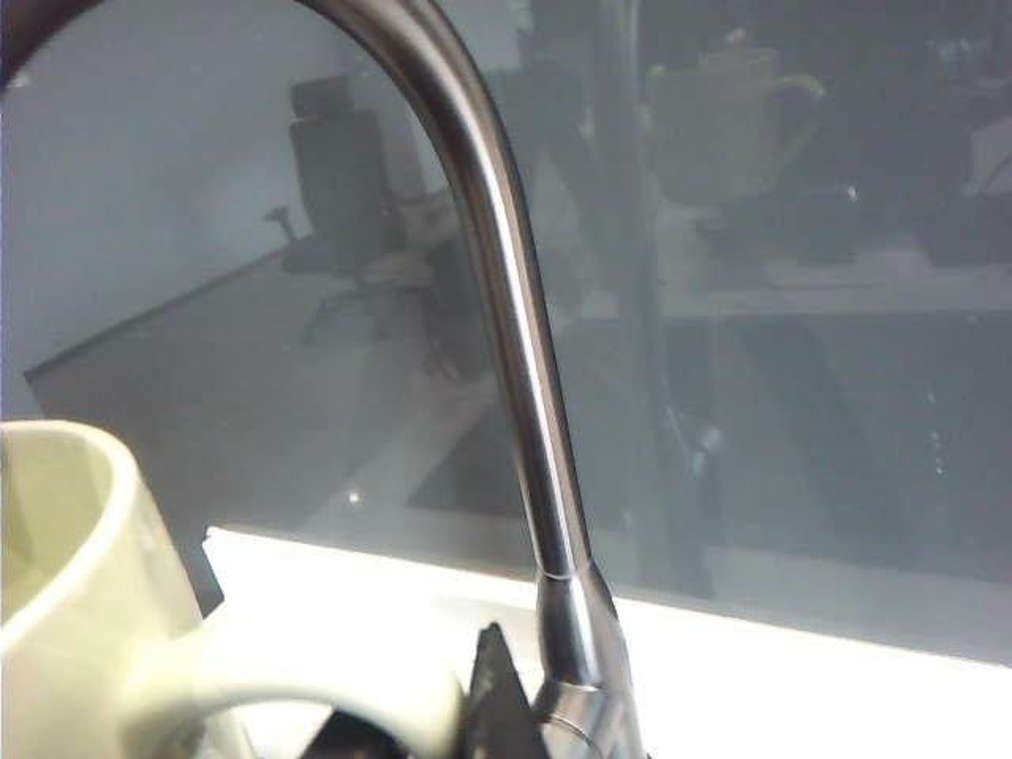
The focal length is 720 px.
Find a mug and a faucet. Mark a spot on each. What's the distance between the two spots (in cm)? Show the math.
Mug: pixel (718, 146), depth ≈ 27.5 cm
Faucet: pixel (585, 707), depth ≈ 31.2 cm
Offset across the image ≈ 23.6 cm
Depth offset = 31.2 − 27.5 = 3.7 cm
Distance = √(offset across the image² + depth offset²) = √(23.6² + 3.7²) = 23.9 cm
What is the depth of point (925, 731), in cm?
33.7
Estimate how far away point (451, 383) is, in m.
0.384
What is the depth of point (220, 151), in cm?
37.7
